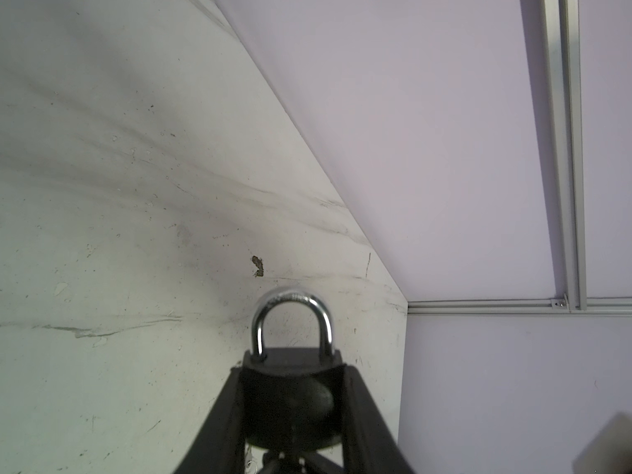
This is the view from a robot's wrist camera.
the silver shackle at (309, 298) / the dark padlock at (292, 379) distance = 0.023 m
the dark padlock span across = 0.031 m
